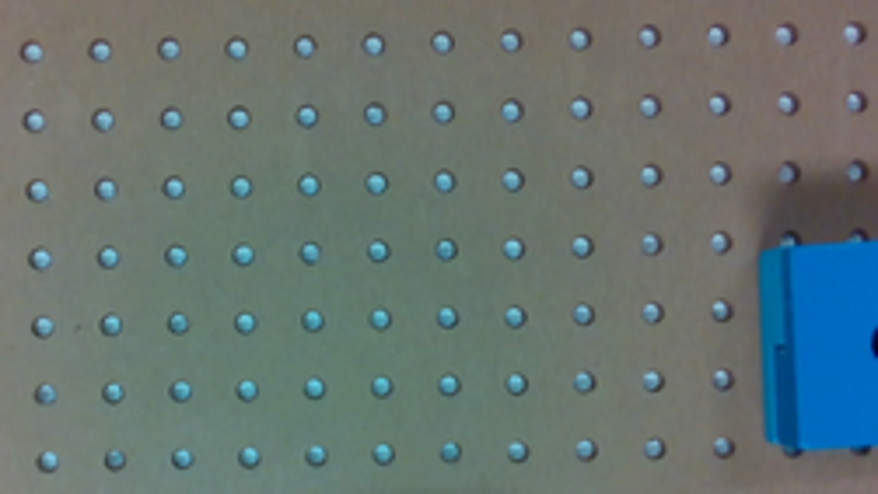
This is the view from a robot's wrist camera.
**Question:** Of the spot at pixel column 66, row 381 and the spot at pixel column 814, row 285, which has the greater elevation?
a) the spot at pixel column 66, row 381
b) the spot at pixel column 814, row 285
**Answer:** b)

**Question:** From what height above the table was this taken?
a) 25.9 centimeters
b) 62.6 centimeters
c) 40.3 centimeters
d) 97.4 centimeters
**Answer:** c)

